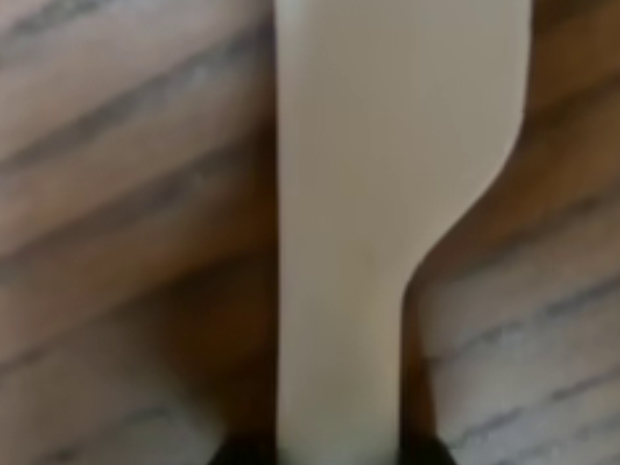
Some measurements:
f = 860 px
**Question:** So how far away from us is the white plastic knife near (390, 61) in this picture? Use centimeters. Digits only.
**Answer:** 7.6

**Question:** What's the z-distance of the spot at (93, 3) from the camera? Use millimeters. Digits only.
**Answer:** 75

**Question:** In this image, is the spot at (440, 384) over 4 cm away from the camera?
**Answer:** yes

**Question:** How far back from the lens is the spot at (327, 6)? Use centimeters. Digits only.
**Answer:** 7.4

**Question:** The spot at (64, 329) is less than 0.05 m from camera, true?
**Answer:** no

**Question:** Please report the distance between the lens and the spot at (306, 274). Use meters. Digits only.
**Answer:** 0.085

